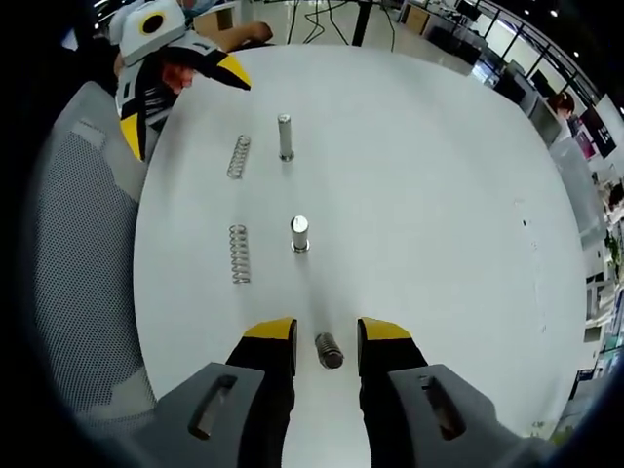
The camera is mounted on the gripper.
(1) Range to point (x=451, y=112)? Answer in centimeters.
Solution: 29.8 cm
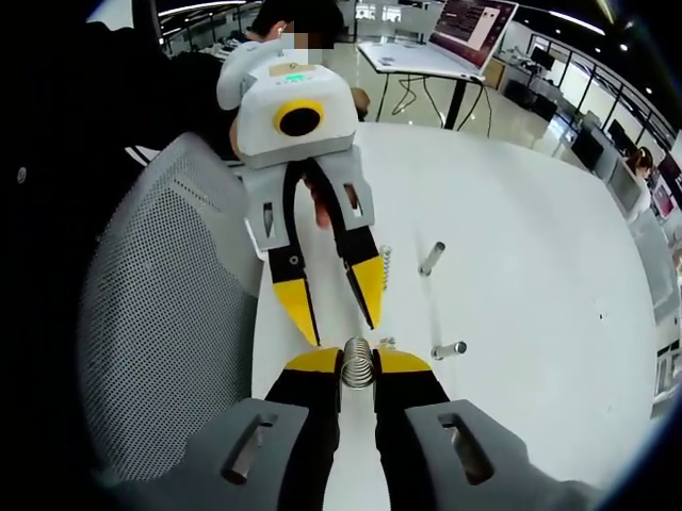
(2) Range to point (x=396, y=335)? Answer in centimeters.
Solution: 22.7 cm
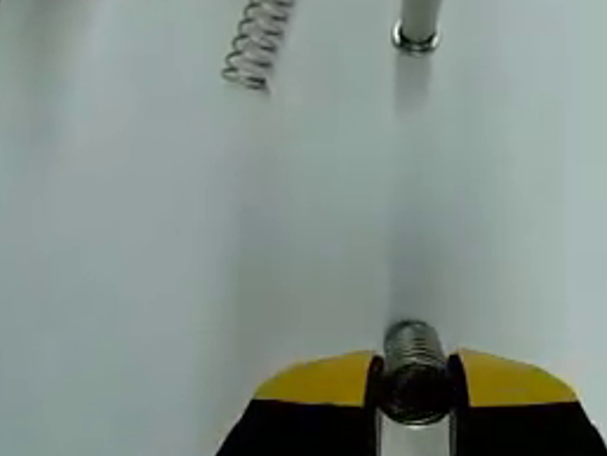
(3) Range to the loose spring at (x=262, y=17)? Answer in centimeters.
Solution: 16.5 cm
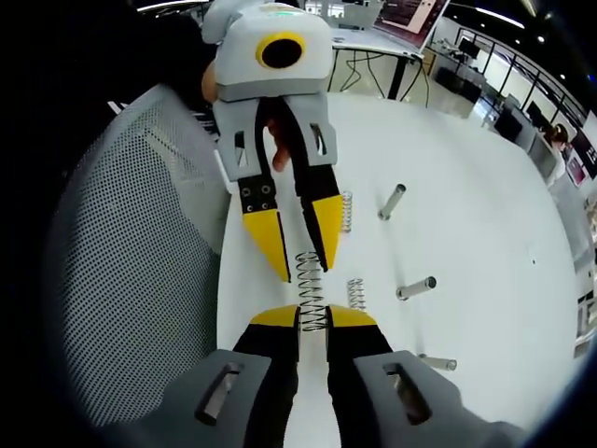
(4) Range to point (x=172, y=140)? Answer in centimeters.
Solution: 18.1 cm
